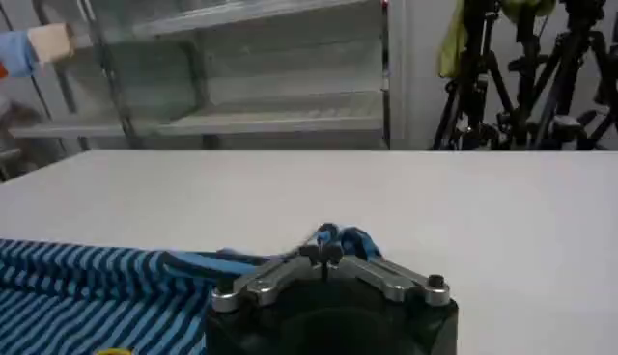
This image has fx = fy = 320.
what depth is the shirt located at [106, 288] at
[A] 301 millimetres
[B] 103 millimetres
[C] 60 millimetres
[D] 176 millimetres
A
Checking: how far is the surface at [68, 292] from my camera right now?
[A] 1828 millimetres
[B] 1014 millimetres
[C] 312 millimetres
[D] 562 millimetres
C
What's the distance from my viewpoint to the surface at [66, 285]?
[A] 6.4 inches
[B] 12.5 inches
B
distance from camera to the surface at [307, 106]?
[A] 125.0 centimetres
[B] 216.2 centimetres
A
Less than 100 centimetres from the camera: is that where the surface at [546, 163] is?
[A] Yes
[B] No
A
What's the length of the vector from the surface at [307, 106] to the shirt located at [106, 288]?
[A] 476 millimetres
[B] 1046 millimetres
B
